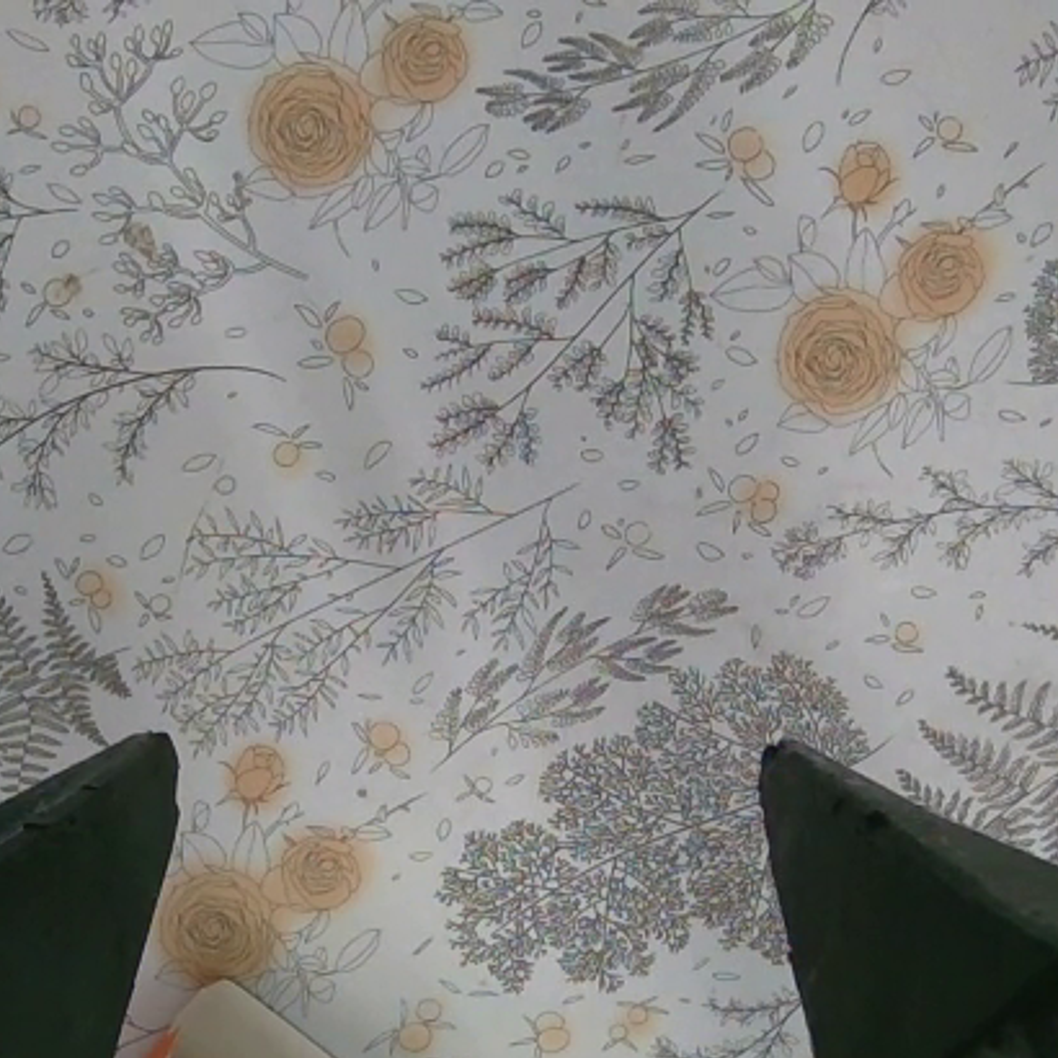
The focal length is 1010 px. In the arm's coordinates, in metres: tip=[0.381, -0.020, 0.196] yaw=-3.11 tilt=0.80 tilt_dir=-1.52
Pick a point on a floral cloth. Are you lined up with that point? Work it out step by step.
Floral cloth: pixel (486, 414)
Going straight down, the gripper lands at: (478, 648)
Offset right in the image ≈ 0.001 m
Offset up in the image ≈ 0.076 m
Image right, in the arm's axes = (cos(yaw), sin(yaw)) = (cos(-3.11), sin(-3.11)) = (-1.000, -0.032)
Image up, in the arm's axes = (-sin(yaw), cos(yaw)) = (0.032, -1.000)
Move = offset right * image right + offset up * image up = 0.001 * (-1.000, -0.032) + 0.076 * (0.032, -1.000) = (0.001, -0.076) m
Goal = tip + move = (0.381, -0.020) + (0.001, -0.076) = (0.382, -0.096) m
Length of the move = sqrt(0.001^2 + (-0.076)^2) = 0.076 m
Lined up (within 0.02 m)? 0.076 >= 0.02, so no
